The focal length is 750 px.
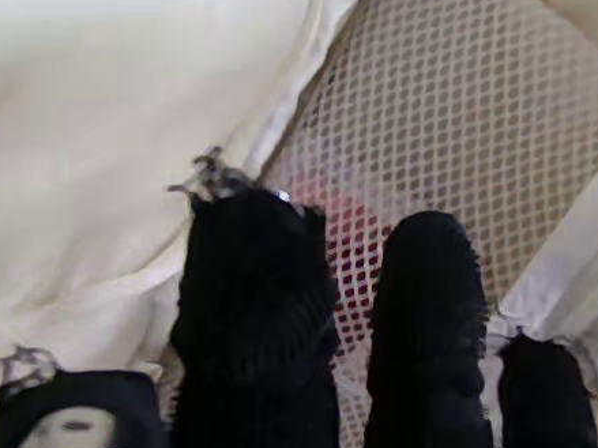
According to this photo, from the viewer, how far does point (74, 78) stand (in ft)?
0.40

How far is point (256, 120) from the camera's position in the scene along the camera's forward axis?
0.17 meters

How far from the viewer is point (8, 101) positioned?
115 mm

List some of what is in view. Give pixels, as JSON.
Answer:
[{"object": "mesh pocket", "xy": [462, 102]}]

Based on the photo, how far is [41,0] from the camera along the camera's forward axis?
0.11m
